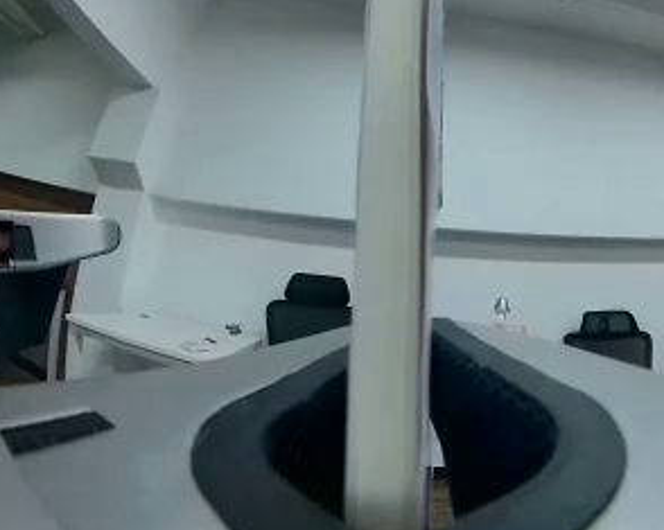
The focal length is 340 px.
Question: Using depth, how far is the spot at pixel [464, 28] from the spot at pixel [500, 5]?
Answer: About 333 mm, straight-line.

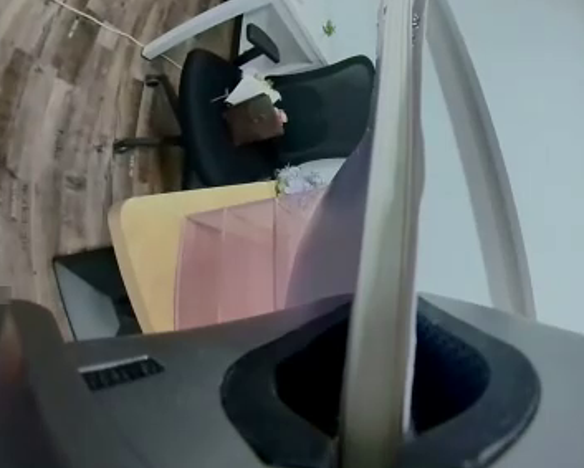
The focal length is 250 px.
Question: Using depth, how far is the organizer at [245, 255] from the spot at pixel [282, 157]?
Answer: About 924 mm, straight-line.

